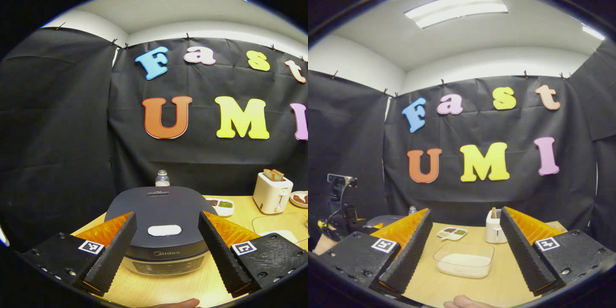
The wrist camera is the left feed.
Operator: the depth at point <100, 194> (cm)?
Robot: 85.8
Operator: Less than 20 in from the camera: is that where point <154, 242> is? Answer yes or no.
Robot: yes
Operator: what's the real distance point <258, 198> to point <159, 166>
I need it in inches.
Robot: 22.9
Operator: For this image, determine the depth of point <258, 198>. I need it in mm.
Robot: 453
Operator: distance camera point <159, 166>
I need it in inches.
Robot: 31.9
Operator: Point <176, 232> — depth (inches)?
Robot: 7.8
